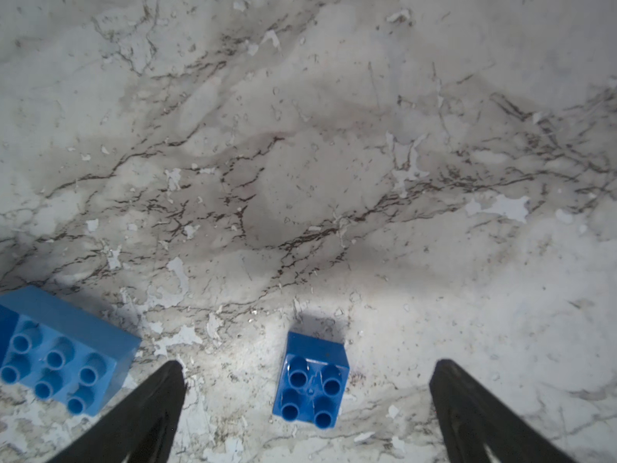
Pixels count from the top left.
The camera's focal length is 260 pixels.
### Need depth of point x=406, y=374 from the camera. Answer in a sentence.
I'd say 146mm.

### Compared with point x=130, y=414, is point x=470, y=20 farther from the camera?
yes

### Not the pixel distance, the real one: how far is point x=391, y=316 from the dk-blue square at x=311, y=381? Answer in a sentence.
That's roughly 53mm.

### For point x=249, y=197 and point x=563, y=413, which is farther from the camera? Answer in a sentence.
Point x=563, y=413, it's more distant.

